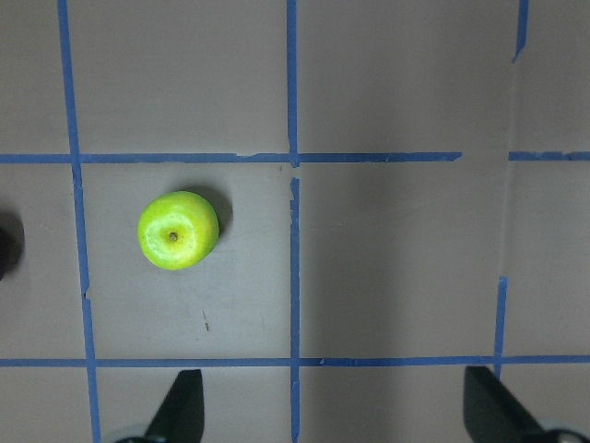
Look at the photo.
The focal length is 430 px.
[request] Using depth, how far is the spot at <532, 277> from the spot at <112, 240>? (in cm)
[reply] I'd say 47.9 centimetres.
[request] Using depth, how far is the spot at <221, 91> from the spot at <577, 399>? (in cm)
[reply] I'd say 55.1 centimetres.
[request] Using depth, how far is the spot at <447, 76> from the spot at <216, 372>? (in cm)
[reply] I'd say 42.3 centimetres.
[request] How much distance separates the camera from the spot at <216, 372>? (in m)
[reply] About 0.506 metres from the camera.
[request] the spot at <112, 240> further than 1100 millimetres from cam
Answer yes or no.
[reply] No.
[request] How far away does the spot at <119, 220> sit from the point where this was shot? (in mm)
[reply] 478 millimetres or so.
